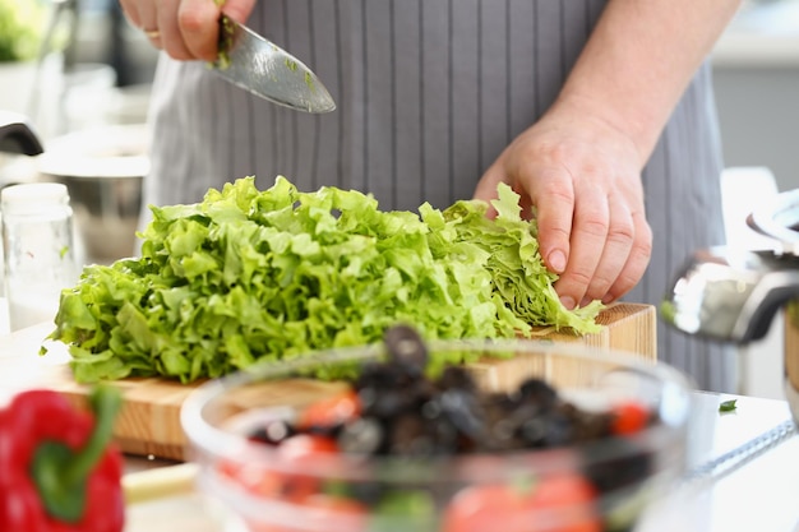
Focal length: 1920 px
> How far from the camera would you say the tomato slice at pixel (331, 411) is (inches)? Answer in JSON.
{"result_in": 33.5}
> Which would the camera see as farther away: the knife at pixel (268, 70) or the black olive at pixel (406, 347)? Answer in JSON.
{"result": "knife"}
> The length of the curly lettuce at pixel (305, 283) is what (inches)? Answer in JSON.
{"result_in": 12.4}
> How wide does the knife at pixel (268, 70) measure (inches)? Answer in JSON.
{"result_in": 1.4}
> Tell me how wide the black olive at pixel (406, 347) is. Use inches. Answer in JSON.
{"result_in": 0.6}
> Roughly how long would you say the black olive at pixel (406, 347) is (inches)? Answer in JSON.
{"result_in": 0.9}
